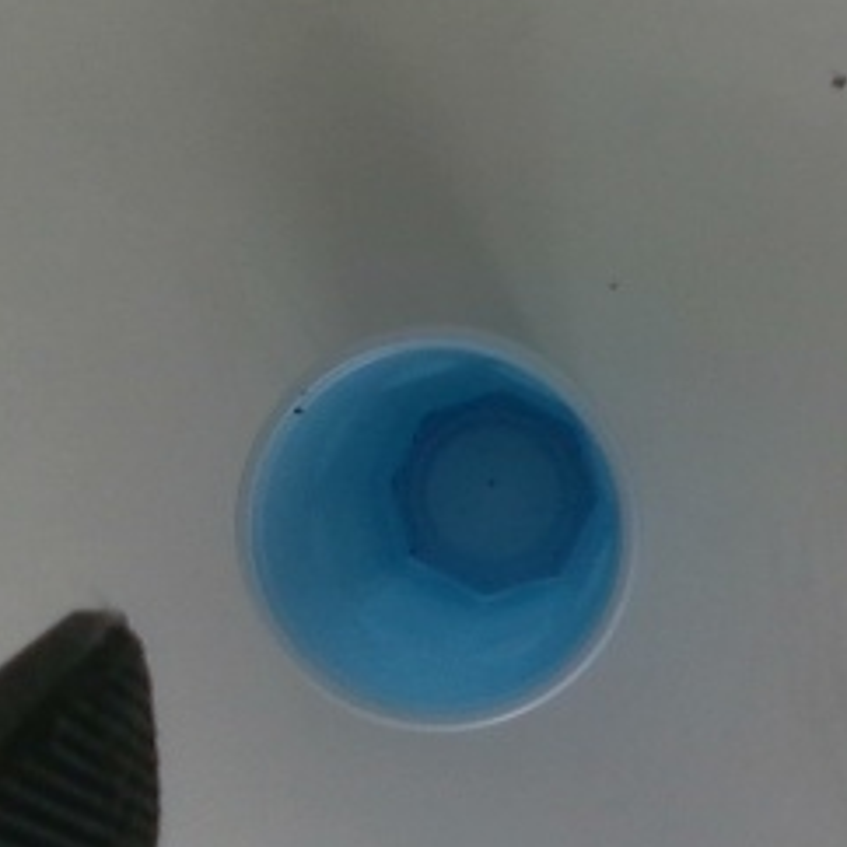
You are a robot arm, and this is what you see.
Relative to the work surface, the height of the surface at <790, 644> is 0.000 m.
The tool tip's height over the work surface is 0.227 m.
